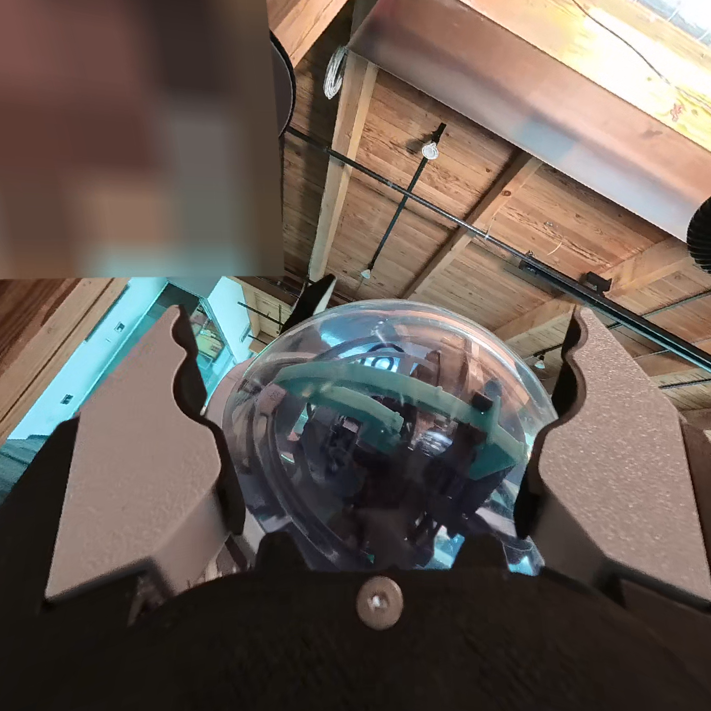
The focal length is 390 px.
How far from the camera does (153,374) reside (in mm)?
95

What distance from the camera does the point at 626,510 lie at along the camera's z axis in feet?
0.209

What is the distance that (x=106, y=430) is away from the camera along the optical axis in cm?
8.2

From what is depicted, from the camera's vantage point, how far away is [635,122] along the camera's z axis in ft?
5.277

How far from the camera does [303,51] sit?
1230mm

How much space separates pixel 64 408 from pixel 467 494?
590.6 centimetres

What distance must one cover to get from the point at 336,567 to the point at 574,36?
206.0 centimetres

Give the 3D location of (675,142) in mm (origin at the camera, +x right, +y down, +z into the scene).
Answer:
(1443, -954, 1616)

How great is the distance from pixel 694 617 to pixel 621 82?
2.150m

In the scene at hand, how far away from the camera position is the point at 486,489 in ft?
0.462

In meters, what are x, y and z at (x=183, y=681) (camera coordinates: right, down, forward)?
(-0.018, 0.035, 0.047)

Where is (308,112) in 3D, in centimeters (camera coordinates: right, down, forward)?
(-37.3, -201.2, 315.7)

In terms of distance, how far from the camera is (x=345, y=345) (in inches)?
6.35

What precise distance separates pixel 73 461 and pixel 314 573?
0.167 feet

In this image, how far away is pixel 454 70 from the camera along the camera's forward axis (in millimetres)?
1427

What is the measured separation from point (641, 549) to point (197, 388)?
9.6 cm

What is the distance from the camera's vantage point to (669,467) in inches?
2.73

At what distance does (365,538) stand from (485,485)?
0.046 m
